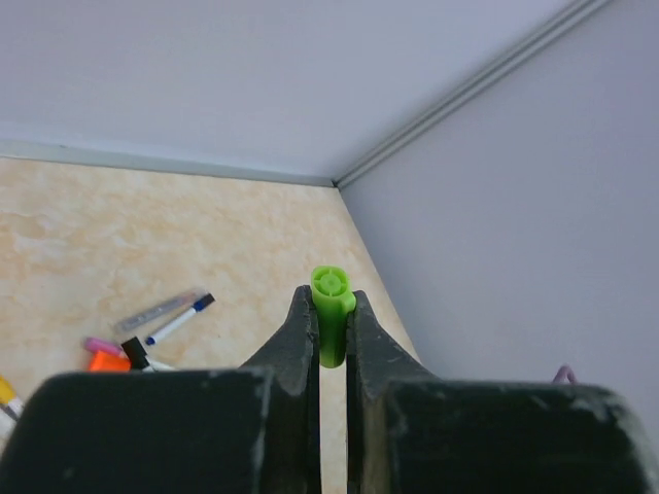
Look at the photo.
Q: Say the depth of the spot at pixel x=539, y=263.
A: 78.1 centimeters
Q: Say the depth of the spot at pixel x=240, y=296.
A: 56.5 centimeters
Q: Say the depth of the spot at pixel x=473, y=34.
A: 65.1 centimeters
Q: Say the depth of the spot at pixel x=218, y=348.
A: 49.9 centimeters
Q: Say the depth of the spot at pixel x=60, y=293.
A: 39.1 centimeters
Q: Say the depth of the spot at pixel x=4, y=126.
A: 41.1 centimeters
